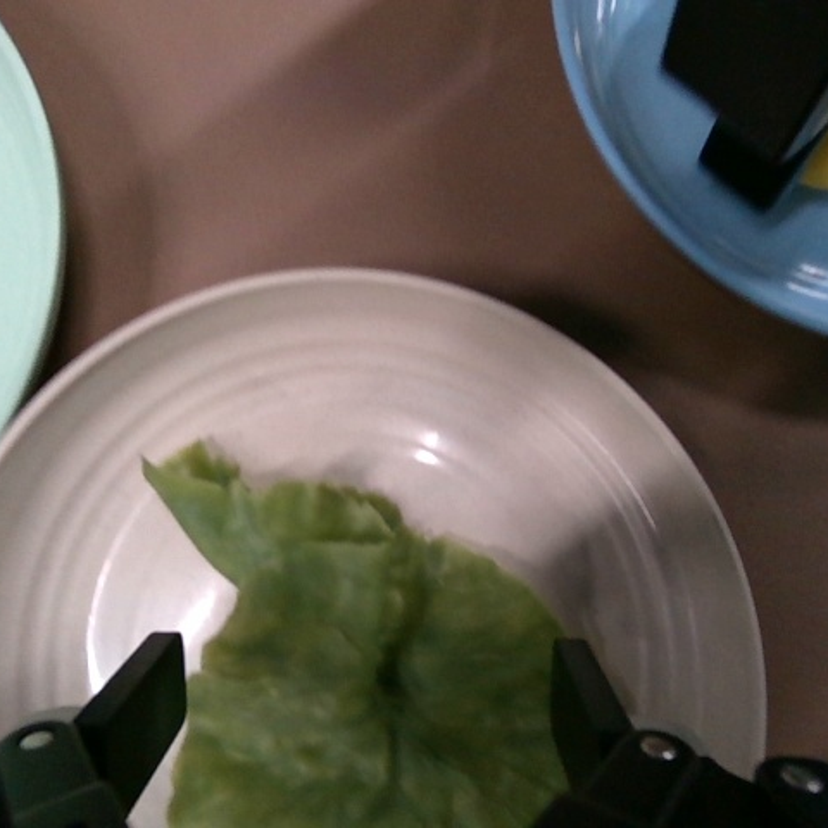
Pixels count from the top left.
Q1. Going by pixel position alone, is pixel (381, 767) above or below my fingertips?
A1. Pixel (381, 767) appears below the fingertips in the picture.

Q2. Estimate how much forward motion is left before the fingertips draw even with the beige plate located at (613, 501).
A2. About 0.006 m along the axis.

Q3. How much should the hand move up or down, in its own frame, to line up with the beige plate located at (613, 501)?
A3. Move 0.042 m up.

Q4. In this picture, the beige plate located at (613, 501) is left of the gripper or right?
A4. right

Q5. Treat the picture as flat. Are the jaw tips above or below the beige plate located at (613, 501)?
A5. In the picture, the jaw tips are below the beige plate located at (613, 501).

